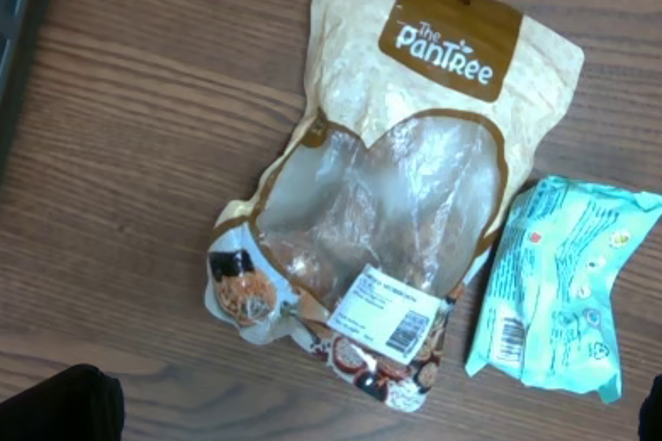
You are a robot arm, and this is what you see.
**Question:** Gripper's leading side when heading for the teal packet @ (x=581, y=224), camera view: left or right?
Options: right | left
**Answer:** right

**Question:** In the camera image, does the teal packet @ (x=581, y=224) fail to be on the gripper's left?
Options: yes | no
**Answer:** yes

